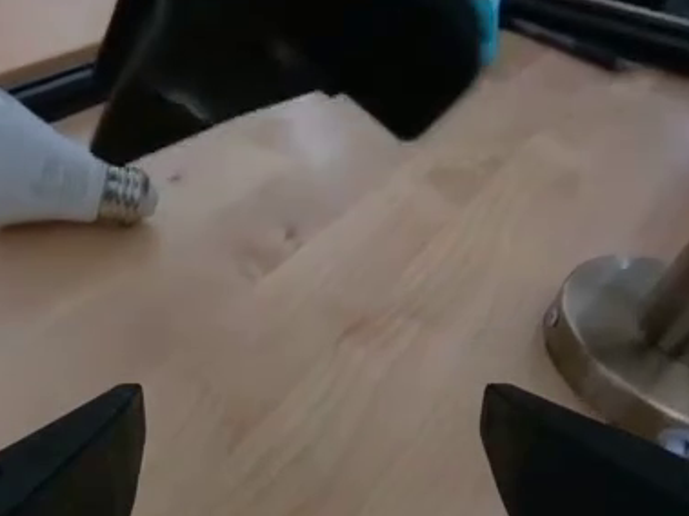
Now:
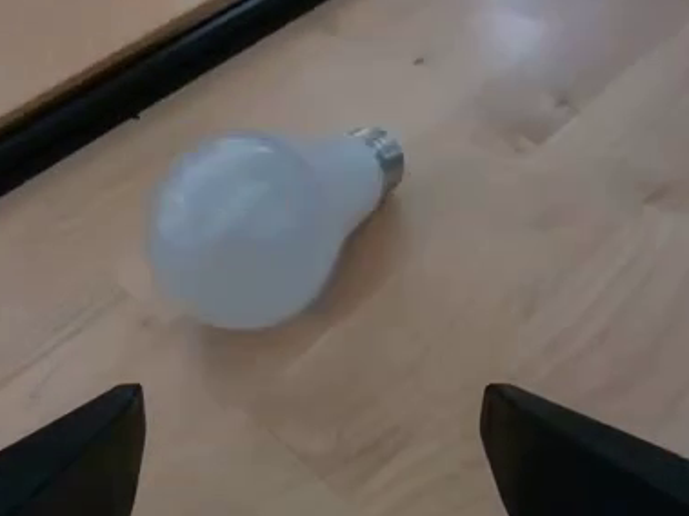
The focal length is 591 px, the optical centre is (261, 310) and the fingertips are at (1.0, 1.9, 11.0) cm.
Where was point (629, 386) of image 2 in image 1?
[313, 512]
